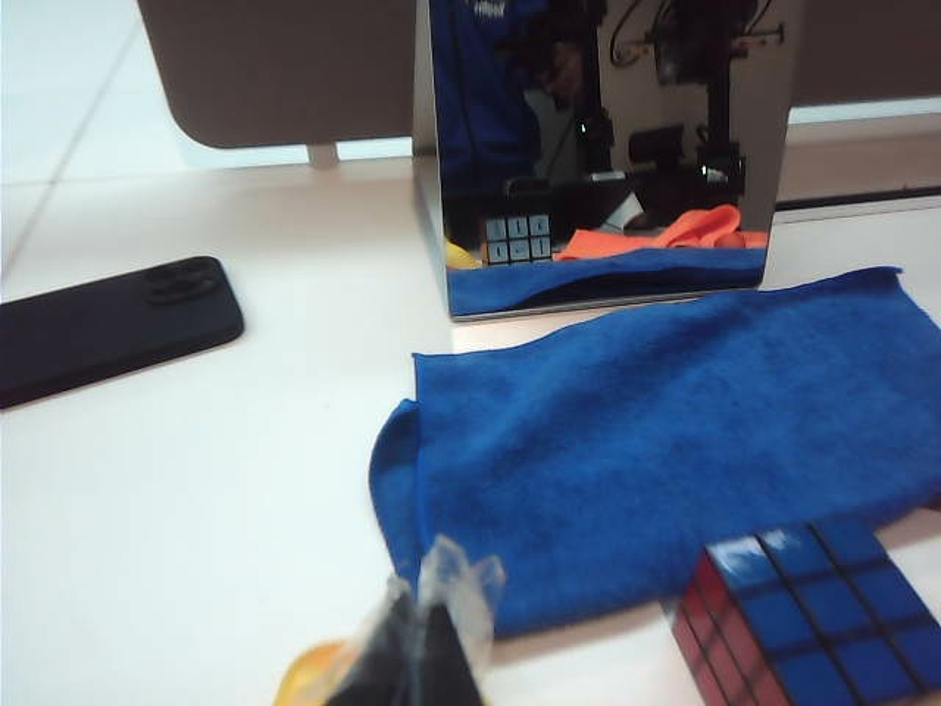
Which way, right or left, should you tell someone standing behind the camera and facing the same way to turn so the black phone at column 83, row 334 is straight ahead? -> Left.
Would the camera flash's light be stronger by the time it reached the black phone at column 83, row 334 than at the cube at column 799, row 617? -> No.
A rangefinder aimed at the cube at column 799, row 617 accidentally measured the blue rag at column 635, row 437 instead. Is the resulting reading for the cube at column 799, row 617 too high or too low? -> Too high.
If motion from the black phone at column 83, row 334's position to the blue rag at column 635, row 437's position continued one more equal step, would it end up to the right or left of the blue rag at column 635, row 437? -> Right.
Would choosing the cube at column 799, row 617 be an error if the request was for whichever of the cube at column 799, row 617 and the blue rag at column 635, row 437 is further left in the image? -> Yes.
